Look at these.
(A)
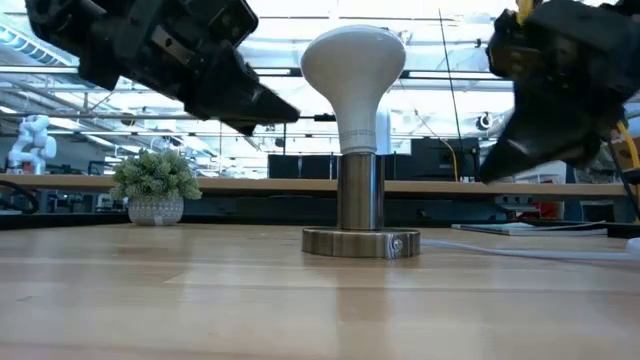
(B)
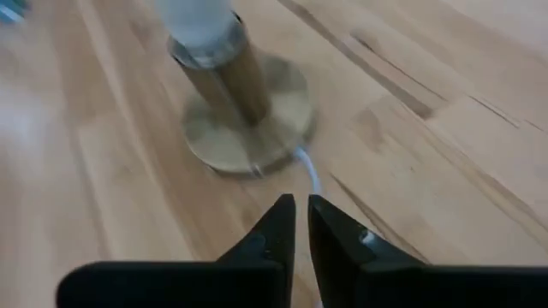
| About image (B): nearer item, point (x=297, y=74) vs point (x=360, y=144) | Point (x=360, y=144). |
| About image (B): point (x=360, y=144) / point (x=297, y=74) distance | 7.3 cm. |
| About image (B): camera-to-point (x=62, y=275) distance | 19.0 cm. |
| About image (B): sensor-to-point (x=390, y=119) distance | 18.5 cm. |
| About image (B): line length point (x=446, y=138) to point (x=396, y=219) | 6.1 cm. |
